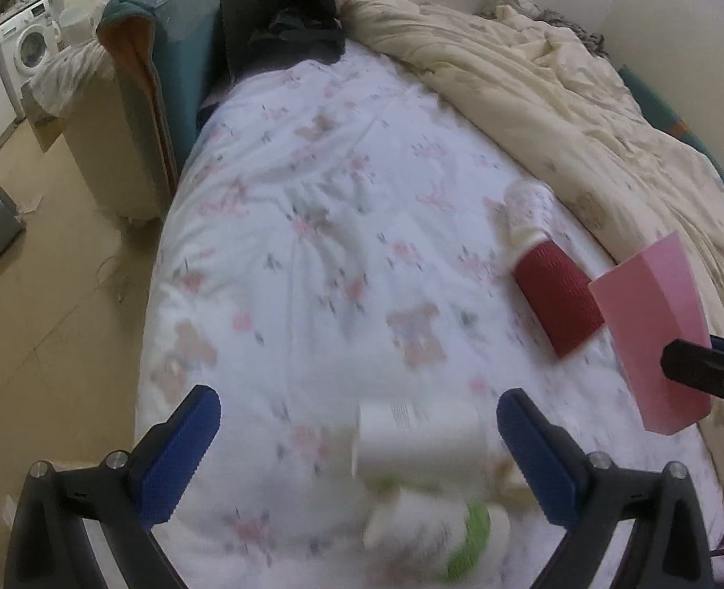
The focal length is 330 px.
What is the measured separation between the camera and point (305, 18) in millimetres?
648

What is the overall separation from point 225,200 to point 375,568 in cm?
34.9

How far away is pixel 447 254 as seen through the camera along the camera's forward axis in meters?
0.340

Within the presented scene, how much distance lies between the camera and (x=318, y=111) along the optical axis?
0.404 m

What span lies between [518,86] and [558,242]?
32.2cm

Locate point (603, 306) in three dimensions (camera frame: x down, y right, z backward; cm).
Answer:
(0.6, 11.5, -12.5)

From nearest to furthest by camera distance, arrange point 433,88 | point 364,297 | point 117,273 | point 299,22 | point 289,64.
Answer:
point 364,297 < point 289,64 < point 433,88 < point 299,22 < point 117,273

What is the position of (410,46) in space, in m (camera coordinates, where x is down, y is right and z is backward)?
(-0.505, 0.101, -0.521)

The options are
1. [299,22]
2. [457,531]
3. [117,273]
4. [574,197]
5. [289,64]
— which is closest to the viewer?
[457,531]

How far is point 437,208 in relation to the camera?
14.52 inches

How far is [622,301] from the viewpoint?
0.390ft

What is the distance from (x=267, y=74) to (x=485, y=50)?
17.54 inches

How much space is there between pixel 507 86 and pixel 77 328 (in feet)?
3.766

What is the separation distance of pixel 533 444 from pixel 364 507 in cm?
17.6

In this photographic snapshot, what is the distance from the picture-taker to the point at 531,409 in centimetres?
9.1

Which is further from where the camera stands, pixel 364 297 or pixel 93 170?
pixel 93 170

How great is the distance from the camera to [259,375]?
0.234m

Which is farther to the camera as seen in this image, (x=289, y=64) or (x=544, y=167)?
(x=289, y=64)

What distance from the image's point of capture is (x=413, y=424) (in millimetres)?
195

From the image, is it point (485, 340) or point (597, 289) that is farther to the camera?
point (485, 340)

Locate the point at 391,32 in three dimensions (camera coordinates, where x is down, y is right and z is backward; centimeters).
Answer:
(-56.7, 6.7, -54.0)

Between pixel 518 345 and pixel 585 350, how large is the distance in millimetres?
113

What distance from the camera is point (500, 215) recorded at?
392 millimetres
